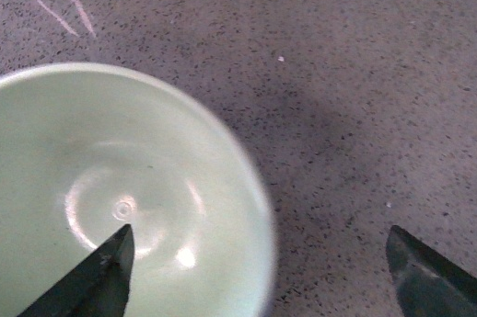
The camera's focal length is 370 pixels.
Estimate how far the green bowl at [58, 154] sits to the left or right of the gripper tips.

8.3 cm to the left

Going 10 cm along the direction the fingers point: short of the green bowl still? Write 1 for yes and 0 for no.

0

